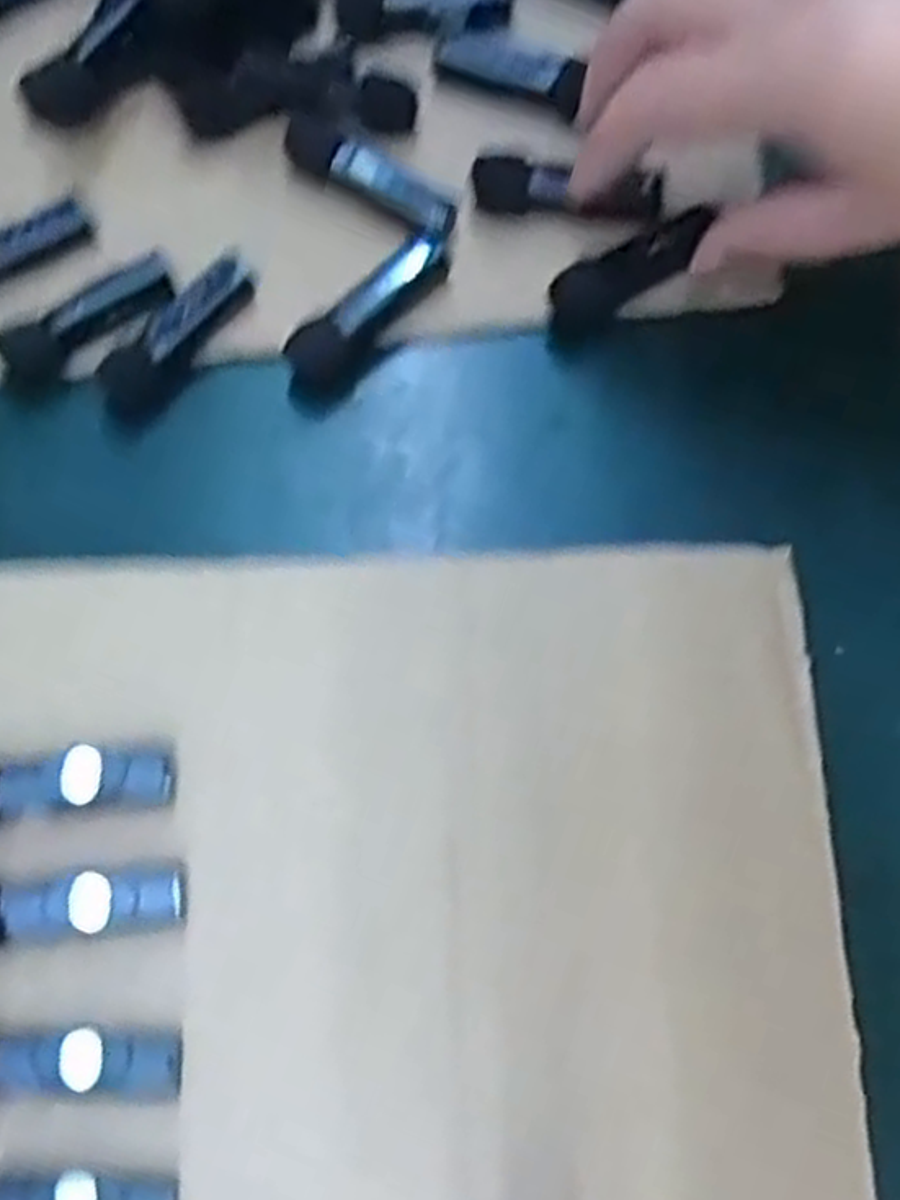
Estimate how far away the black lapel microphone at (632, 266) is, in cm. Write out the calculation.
Opposite edges: (548, 324), (717, 211)
Actual size across the line of sight: about 6.7 cm
Apparent size = sqrt((717 - 548)^2 + (324 - 211)^2) = 203 px
Focal length: about 1210 px
Depth = focal length * actual size / apparent size = 1210 * 6.7 / 203 = 39.9 cm
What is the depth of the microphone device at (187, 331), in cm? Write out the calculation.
Opposite edges: (105, 409), (252, 273)
Actual size across the line of sight: about 6.7 cm
Apparent size = sqrt((252 - 105)^2 + (409 - 273)^2) = 200 px
Depth = focal length * actual size / apparent size = 1210 * 6.7 / 200 = 40.5 cm
